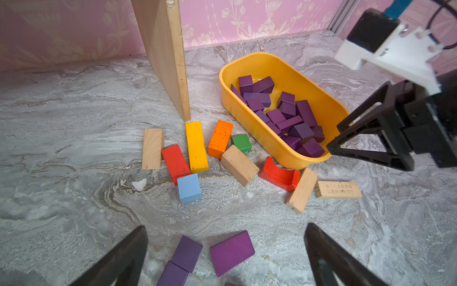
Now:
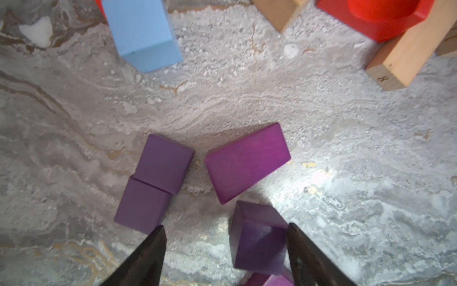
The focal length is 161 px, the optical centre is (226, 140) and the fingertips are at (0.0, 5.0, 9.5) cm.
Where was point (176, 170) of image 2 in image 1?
[193, 257]
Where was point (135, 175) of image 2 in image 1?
[171, 260]
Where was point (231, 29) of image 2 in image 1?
[223, 185]
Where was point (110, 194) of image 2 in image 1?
[150, 276]
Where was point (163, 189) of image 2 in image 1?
[185, 269]
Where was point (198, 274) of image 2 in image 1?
out of view
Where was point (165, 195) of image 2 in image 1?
[186, 273]
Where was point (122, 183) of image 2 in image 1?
[158, 268]
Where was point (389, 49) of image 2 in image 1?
[291, 195]
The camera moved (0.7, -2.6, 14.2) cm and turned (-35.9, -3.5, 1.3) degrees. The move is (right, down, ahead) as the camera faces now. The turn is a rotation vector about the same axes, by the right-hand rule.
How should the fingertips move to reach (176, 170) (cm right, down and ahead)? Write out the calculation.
In image 1: (193, 257)
Lens distortion: small
Without the rotation = (193, 257) rotated by (35.9, 3.5, -1.3) degrees = (210, 140)
Parallax in x = 210 - 176 = 34 px
Pixels from centre = 210 - 226 = -16 px
Depth = (focal length · move right - pixels from centre · move ahead) / parallax = (161 · 0.7 - (-16) · 14.2) / 34 = (112.7 - (-227.2)) / 34 = 339.9 / 34 = 10.0 cm
Right of the camera = (x - centre x) · depth / focal length = (176 - 226) · 10.0 / 161 = -3.1 cm
Down from the camera = (y - centre y) · depth / focal length = (170 - 140) · 10.0 / 161 = 1.9 cm
From the fingertips = (right, down, depth) - fingertips = (-3.1, 1.9, 10.0) - (0.0, 5.0, 9.5) = (-3.1, -3.1, 0.5) cm
Between the fingers? no
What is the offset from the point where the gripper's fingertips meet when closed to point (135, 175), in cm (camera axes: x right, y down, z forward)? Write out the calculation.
In image 1: (171, 260)
Lens distortion: small
Without the rotation = (171, 260) rotated by (35.9, 3.5, -1.3) degrees = (193, 142)
Parallax in x = 193 - 135 = 58 px
Pixels from centre = 193 - 226 = -33 px
Depth = (focal length · move right - pixels from centre · move ahead) / parallax = (161 · 0.7 - (-33) · 14.2) / 58 = (112.7 - (-468.6)) / 58 = 581.3 / 58 = 10.0 cm
Right of the camera ≈ -5.7 cm
Down from the camera ≈ 2.0 cm
From the fingertips = (right, down, depth) - fingertips = (-5.7, 2.0, 10.0) - (0.0, 5.0, 9.5) = (-5.7, -3.0, 0.5) cm
Between the fingers? no
